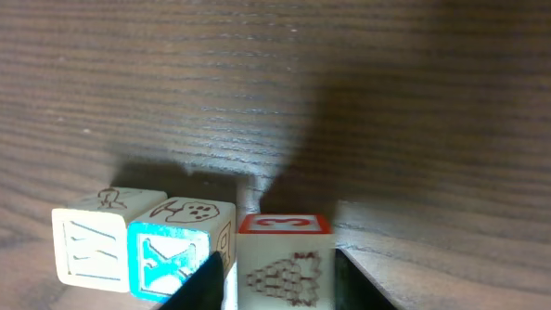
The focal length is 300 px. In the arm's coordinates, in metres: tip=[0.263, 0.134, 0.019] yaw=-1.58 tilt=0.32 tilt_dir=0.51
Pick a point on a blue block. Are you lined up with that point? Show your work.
Blue block: pixel (167, 249)
Spot straight below the gripper: (272, 276)
Error right in the picture ~ -0.036 m
Error up in the picture ~ 0.005 m
Picture right, in the arm's axes = (cos(yaw), sin(yaw)) = (cos(-1.58), sin(-1.58)) = (-0.009, -1.000)
Picture up, in the arm's axes = (-sin(yaw), cos(yaw)) = (1.000, -0.009)
Move = error right * picture right + error up * picture up = -0.036 * (-0.009, -1.000) + 0.005 * (1.000, -0.009) = (0.005, 0.036) m
Target = tip + move = (0.263, 0.134) + (0.005, 0.036) = (0.268, 0.170) m
Length of the move = sqrt(0.005**2 + 0.036**2) = 0.036 m
Lined up (within 0.02 m)? 0.036 >= 0.02, so no
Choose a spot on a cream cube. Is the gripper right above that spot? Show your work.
Cream cube: pixel (184, 230)
Spot straight below the gripper: (272, 276)
Error right in the picture ~ -0.030 m
Error up in the picture ~ 0.012 m
Picture right, in the arm's axes = (cos(yaw), sin(yaw)) = (cos(-1.58), sin(-1.58)) = (-0.009, -1.000)
Picture up, in the arm's axes = (-sin(yaw), cos(yaw)) = (1.000, -0.009)
Move = error right * picture right + error up * picture up = -0.030 * (-0.009, -1.000) + 0.012 * (1.000, -0.009) = (0.012, 0.030) m
Target = tip + move = (0.263, 0.134) + (0.012, 0.030) = (0.275, 0.164) m
Length of the move = sqrt(0.012**2 + 0.030**2) = 0.032 m
Lined up (within 0.02 m)? 0.032 >= 0.02, so no
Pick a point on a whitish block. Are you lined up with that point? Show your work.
Whitish block: pixel (91, 222)
Spot straight below the gripper: (272, 276)
Error right in the picture ~ -0.065 m
Error up in the picture ~ 0.012 m
Picture right, in the arm's axes = (cos(yaw), sin(yaw)) = (cos(-1.58), sin(-1.58)) = (-0.009, -1.000)
Picture up, in the arm's axes = (-sin(yaw), cos(yaw)) = (1.000, -0.009)
Move = error right * picture right + error up * picture up = -0.065 * (-0.009, -1.000) + 0.012 * (1.000, -0.009) = (0.013, 0.065) m
Target = tip + move = (0.263, 0.134) + (0.013, 0.065) = (0.276, 0.199) m
Length of the move = sqrt(0.013**2 + 0.065**2) = 0.066 m
Lined up (within 0.02 m)? 0.066 >= 0.02, so no
